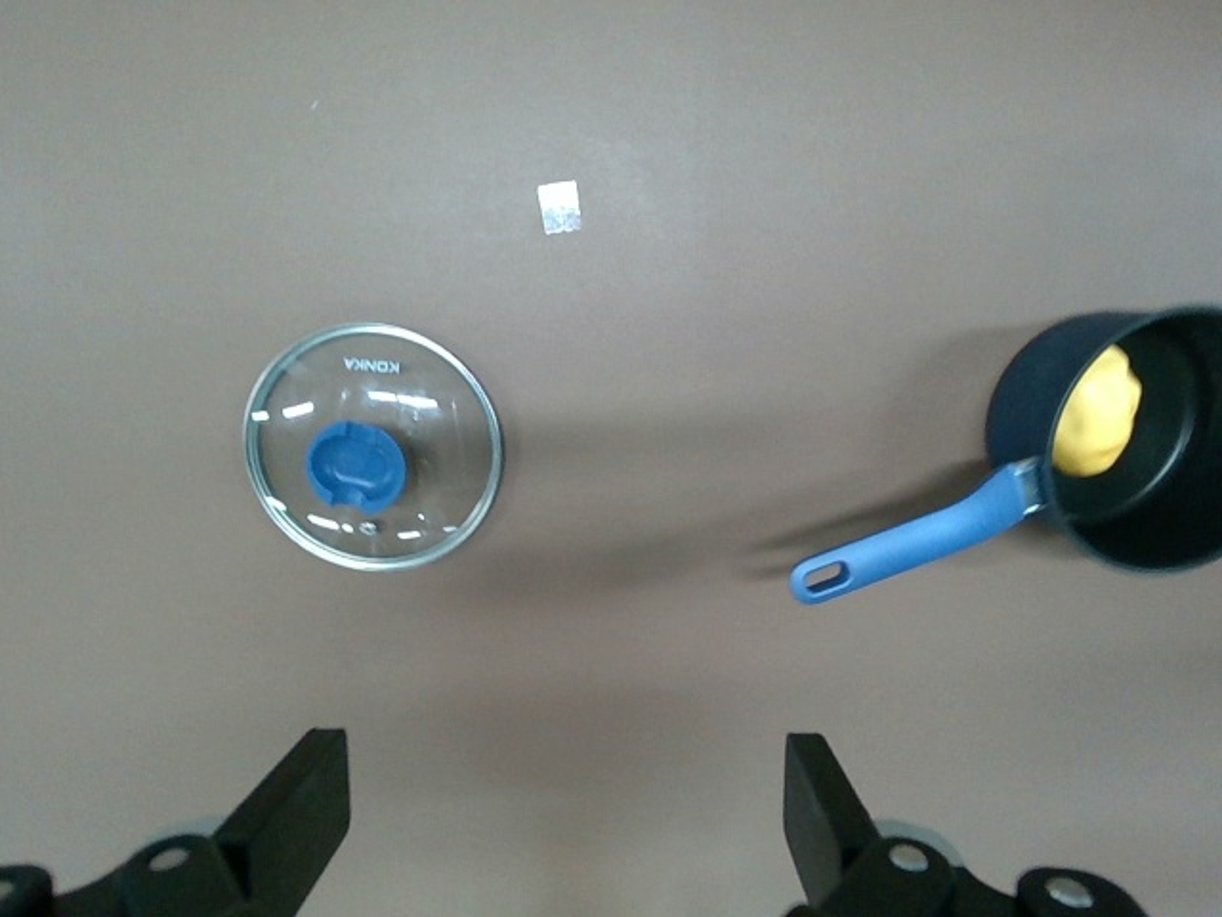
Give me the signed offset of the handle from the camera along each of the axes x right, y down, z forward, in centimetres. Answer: 23.8, 2.1, 45.3
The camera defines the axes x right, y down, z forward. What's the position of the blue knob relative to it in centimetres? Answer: -16.1, -0.5, 45.4
